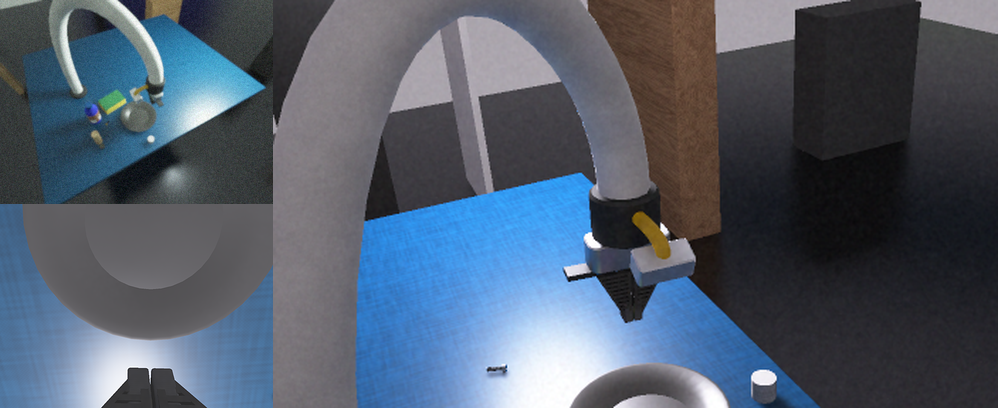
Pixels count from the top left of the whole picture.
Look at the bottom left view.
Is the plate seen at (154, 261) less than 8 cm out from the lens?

No

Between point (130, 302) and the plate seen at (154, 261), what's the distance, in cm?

3.5

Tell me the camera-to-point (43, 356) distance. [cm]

21.4

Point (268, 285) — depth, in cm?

19.9

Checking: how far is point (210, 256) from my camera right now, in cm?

18.4

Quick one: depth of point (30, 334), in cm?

20.5

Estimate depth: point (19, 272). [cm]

18.5

